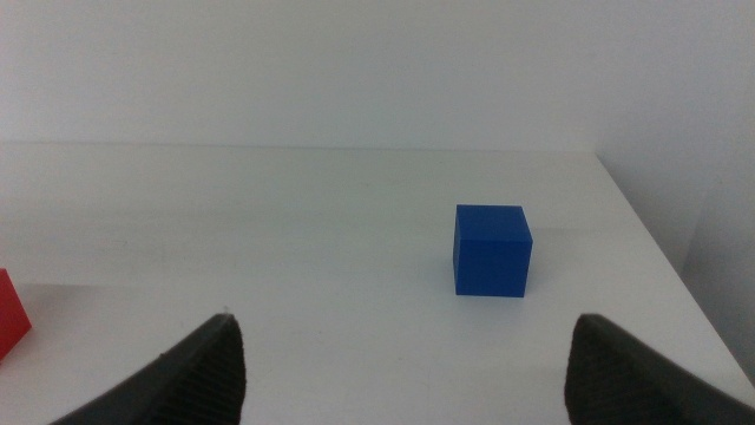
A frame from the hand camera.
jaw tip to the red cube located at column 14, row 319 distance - 335 mm
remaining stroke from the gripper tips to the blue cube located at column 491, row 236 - 237 mm
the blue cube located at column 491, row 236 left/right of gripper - right
